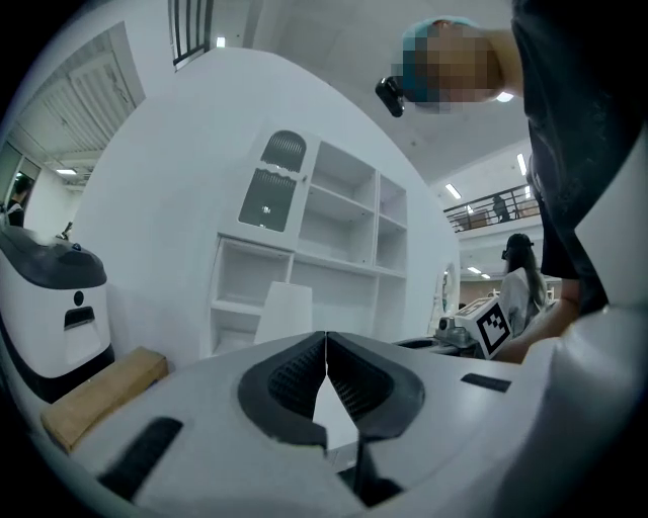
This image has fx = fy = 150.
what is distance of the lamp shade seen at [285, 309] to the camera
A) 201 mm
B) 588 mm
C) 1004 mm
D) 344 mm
D)
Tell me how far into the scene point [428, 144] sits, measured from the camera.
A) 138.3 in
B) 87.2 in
A)
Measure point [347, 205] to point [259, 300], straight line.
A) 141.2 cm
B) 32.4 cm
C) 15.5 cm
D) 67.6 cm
D)
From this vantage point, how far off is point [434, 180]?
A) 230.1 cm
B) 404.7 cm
B)
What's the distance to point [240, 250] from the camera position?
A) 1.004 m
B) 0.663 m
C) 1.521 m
B)
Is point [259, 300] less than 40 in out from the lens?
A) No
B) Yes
B)
